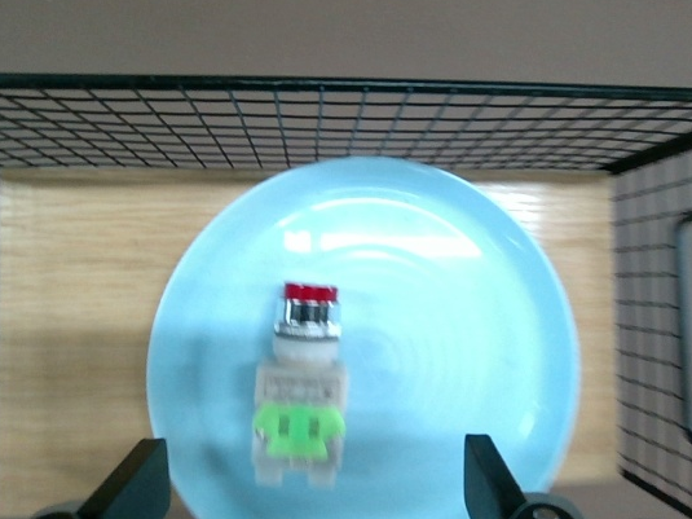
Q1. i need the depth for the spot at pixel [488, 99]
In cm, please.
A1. 17.1

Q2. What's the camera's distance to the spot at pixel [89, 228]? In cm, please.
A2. 23.9

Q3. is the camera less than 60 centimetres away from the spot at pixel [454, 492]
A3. yes

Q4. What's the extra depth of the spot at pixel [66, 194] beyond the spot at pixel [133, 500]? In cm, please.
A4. 11.2

